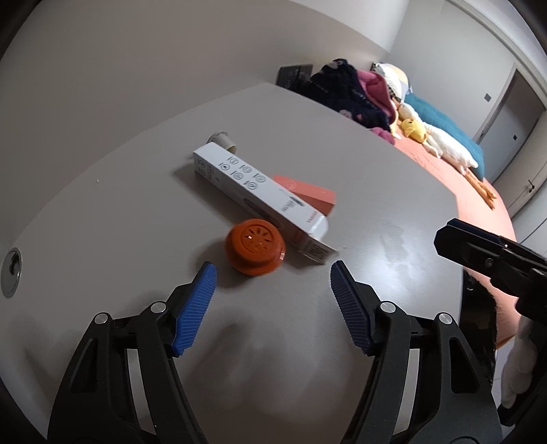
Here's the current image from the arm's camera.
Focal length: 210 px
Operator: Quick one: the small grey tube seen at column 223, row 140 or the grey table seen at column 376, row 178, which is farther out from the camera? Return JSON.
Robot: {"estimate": "grey table"}
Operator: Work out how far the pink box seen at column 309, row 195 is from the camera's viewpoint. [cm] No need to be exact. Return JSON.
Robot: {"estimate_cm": 20}
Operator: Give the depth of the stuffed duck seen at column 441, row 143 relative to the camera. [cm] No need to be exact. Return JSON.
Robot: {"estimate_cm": 109}
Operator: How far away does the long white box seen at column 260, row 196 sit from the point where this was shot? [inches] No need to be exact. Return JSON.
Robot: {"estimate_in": 7}
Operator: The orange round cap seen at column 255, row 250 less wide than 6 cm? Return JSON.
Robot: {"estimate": true}
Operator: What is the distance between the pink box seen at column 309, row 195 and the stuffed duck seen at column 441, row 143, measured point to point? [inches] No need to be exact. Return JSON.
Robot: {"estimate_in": 62}
